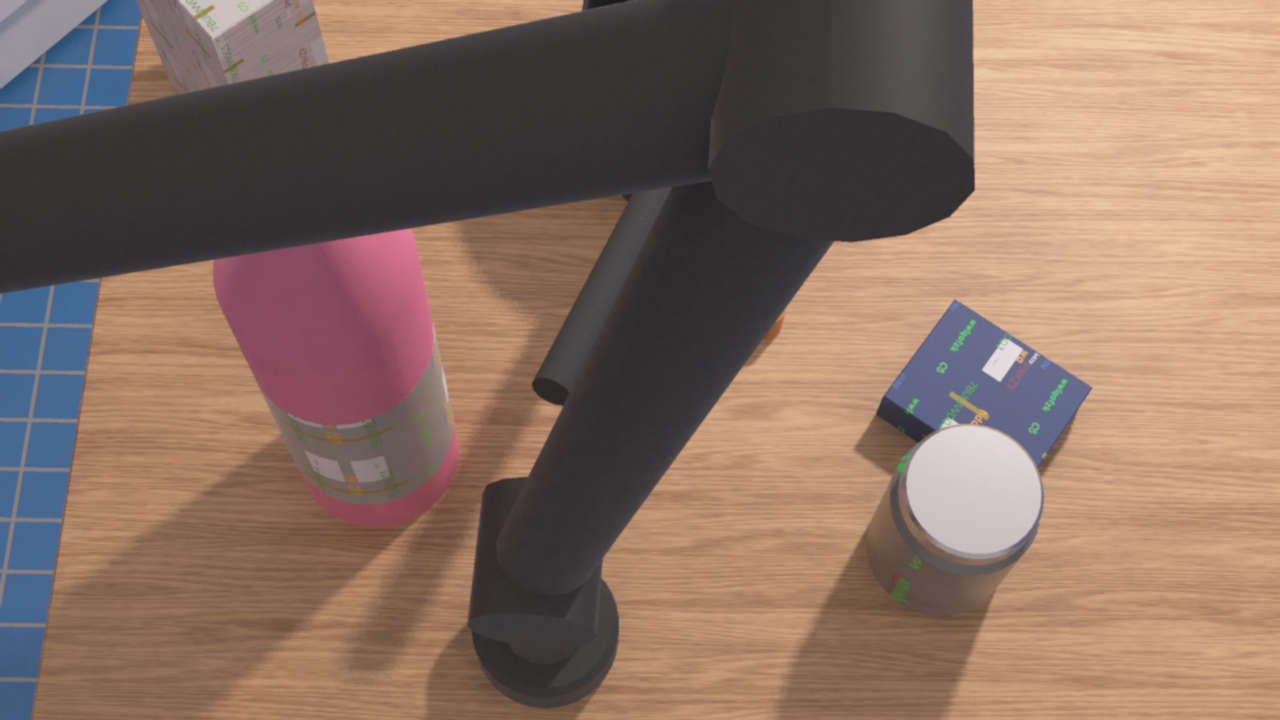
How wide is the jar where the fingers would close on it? around 74 mm
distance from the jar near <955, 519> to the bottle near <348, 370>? around 305 mm
